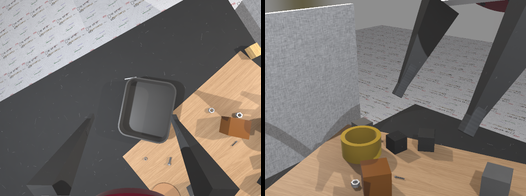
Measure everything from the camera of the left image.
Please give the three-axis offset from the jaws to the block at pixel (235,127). Approximately 30.2 cm to the right, 15.4 cm down and 15.0 cm forward.
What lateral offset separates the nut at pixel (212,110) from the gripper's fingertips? 27.2 cm to the right, more or less.
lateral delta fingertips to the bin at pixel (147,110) Looks like 5.5 cm to the right.
